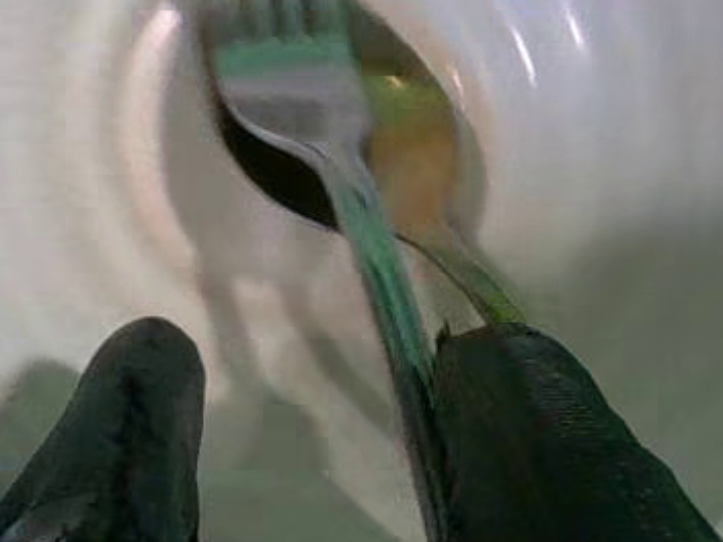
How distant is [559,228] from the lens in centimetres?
15.3

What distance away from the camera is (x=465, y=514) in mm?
81

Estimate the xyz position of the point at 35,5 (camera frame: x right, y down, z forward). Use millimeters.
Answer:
(-51, -42, 128)

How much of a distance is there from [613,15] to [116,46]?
0.281 feet

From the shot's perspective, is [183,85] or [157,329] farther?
[183,85]

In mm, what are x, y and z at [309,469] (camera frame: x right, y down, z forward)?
(-8, 31, 128)

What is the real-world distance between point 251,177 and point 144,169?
19mm

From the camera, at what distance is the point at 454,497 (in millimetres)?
84

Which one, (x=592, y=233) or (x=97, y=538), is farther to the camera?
(x=592, y=233)

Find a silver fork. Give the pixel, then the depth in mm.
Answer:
[282, 19], 147 mm

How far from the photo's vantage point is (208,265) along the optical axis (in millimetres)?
142

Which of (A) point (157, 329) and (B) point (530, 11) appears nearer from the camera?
(A) point (157, 329)

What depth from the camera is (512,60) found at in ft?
0.513

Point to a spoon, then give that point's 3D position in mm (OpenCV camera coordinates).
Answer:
[413, 159], at (9, -20, 150)

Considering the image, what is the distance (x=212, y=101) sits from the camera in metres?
0.145

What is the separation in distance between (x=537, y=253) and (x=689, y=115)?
0.033 meters

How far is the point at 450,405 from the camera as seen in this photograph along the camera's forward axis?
90mm

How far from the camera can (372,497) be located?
125mm
